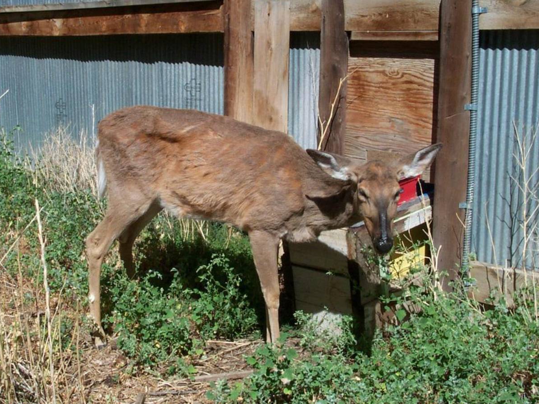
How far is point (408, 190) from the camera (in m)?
5.969
